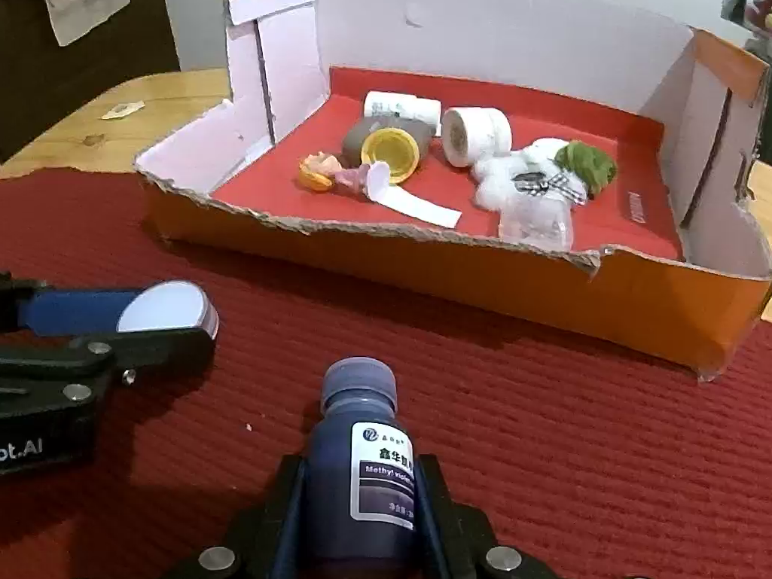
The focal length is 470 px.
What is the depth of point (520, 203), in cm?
20.2
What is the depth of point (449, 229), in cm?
21.3
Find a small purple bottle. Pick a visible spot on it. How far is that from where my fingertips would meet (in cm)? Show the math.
Where the fingertips would meet: pixel (360, 479), depth ≈ 12.9 cm
Small purple bottle: pixel (357, 528), depth ≈ 9.2 cm
Ahead = object depth − fingertip depth = 9.2 − 12.9 = -3.7 cm
Right of the fingertips ≈ -0.1 cm
Down from the fingertips ≈ 0.0 cm
Distance = √(ahead² + right² + down²) = √((-3.7)² + (-0.1)² + 0.0²) = 3.7 cm
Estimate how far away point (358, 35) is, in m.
0.29
